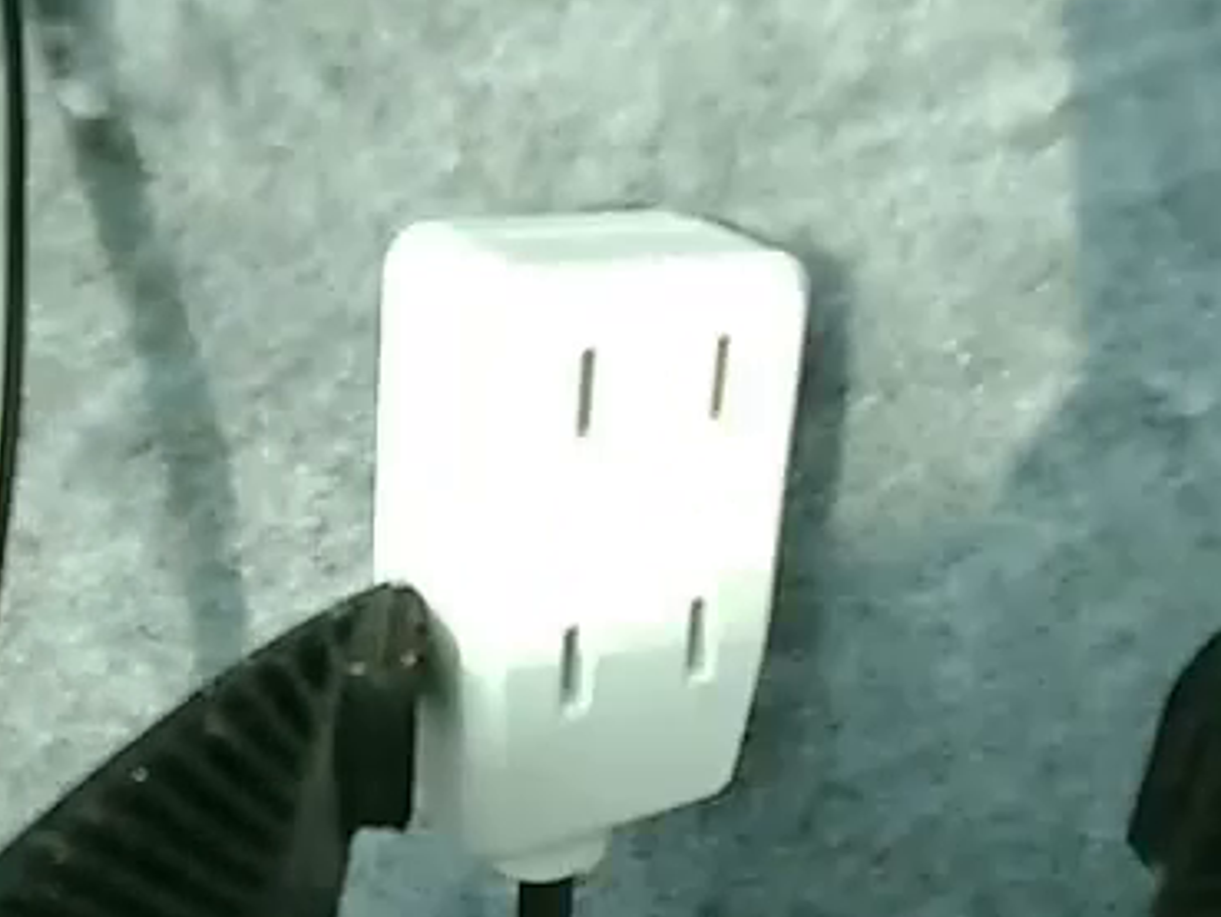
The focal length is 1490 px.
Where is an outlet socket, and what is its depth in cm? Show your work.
Position in the image: (590, 524)
Edge pixels: (577, 870), (595, 212)
Size in the image = sqrt((595 - 577)^2 + (870 - 212)^2) = 658 px
Physical size ≈ 5.5 cm
Depth = focal length * physical size / size in the image = 1490 * 5.5 / 658 = 12.5 cm
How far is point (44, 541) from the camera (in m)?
0.142
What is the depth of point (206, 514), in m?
0.141
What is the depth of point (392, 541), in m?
0.125
